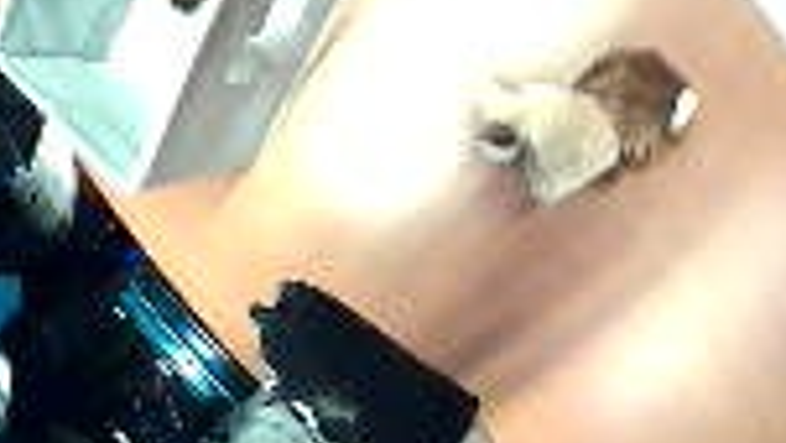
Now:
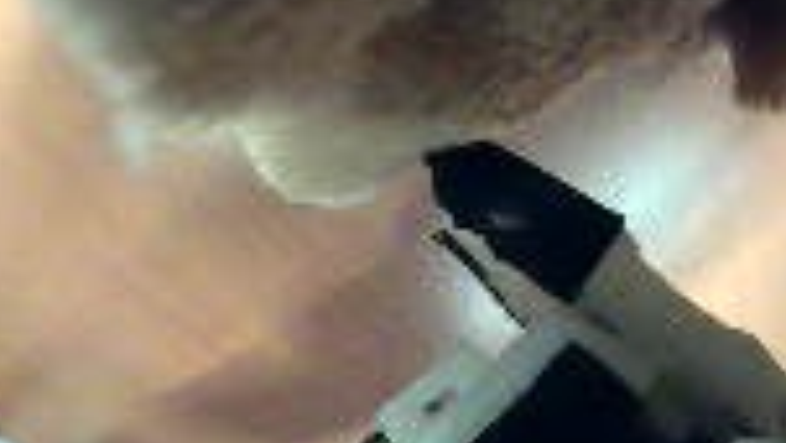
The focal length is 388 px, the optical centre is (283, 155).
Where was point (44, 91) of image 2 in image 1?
[429, 183]
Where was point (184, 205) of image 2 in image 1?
[483, 223]
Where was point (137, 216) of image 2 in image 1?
[463, 229]
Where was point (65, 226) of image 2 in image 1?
[426, 237]
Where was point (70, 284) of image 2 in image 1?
[420, 265]
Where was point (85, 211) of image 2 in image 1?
[439, 229]
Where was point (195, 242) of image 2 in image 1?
[485, 237]
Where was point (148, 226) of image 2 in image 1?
[467, 233]
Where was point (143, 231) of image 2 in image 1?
[464, 235]
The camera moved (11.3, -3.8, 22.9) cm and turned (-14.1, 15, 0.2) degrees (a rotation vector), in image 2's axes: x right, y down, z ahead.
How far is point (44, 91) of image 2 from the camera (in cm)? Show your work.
Same point in image 1: (429, 183)
Lens distortion: too large to triangulate
Depth by eye ≈ 11.0 cm
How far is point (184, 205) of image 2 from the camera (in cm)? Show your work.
Same point in image 1: (483, 223)
Lens distortion: too large to triangulate
Depth by eye ≈ 11.3 cm
